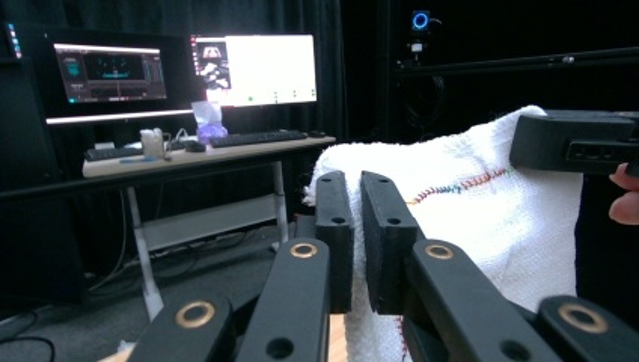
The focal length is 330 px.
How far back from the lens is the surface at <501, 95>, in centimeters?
The depth is 119.9 cm.
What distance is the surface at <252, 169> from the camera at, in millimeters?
Looks like 2117 mm.
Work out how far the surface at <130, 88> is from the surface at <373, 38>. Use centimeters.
Around 108.3 cm, point to point.
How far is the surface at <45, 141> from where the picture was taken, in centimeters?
The surface at <45, 141> sits about 119.2 cm away.
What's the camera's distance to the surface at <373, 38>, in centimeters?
Looks like 147.4 cm.
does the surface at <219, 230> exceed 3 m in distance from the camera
No
